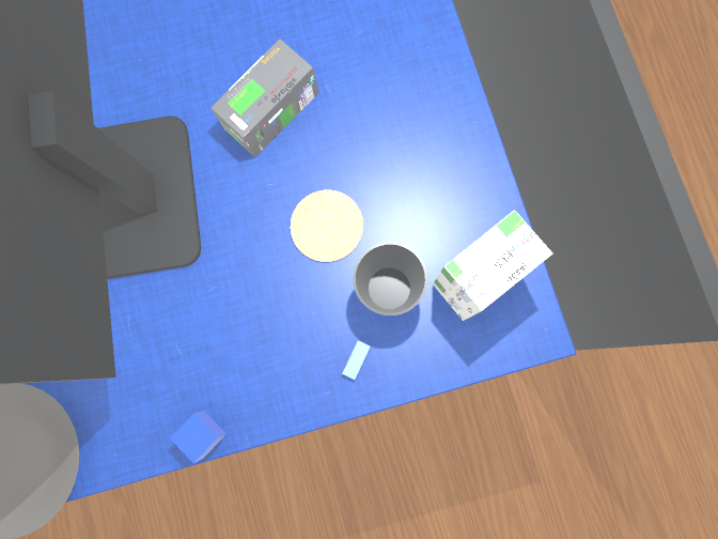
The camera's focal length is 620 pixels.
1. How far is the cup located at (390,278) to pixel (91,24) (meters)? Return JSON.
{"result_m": 0.588}
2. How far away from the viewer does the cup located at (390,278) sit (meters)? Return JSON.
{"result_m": 0.833}
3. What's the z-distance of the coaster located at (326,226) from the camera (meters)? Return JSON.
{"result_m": 0.848}
